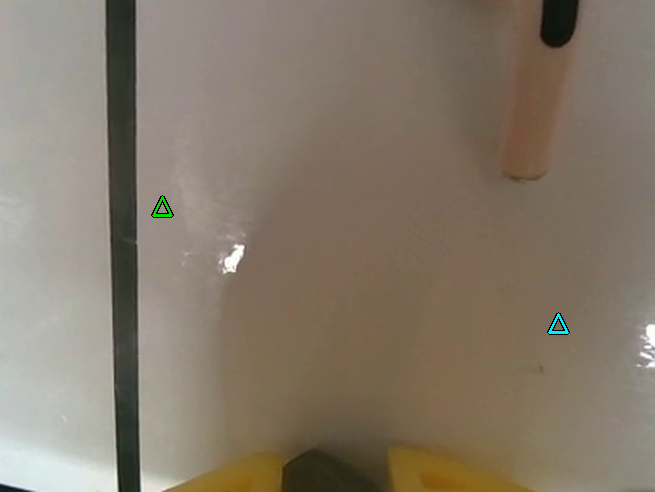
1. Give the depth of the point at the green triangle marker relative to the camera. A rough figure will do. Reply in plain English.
Seen from the camera, the point at the green triangle marker lies at a depth of 0.08 metres.
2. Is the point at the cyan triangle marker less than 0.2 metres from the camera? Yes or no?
yes
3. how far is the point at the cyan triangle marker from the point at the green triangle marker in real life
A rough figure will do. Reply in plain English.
The vector from the point at the green triangle marker to the point at the cyan triangle marker has a length of 0.05 metres.
